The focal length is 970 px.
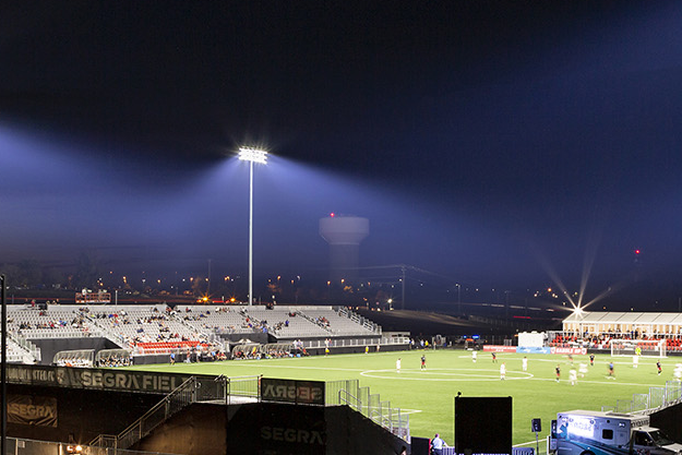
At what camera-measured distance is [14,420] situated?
36.8m

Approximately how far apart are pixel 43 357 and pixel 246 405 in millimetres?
48252

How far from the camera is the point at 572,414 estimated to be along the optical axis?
35.6 m

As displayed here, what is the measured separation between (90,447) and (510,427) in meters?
14.9

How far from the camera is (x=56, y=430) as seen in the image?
35701 mm

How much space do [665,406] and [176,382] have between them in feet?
63.2

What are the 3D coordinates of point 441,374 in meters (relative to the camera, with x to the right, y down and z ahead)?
(7.12, 10.45, 68.21)

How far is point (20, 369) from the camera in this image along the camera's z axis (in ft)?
123

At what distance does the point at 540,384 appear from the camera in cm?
5941

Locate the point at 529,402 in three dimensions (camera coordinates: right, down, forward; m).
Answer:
(9.91, 9.18, 50.48)

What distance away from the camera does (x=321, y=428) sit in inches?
1190

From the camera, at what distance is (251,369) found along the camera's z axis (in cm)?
7138

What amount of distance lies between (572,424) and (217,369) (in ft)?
131

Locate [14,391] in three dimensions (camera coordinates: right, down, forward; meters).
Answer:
(-12.43, 6.26, 37.05)

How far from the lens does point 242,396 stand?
3293cm

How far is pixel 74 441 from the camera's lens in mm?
34966

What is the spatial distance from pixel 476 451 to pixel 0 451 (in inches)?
632
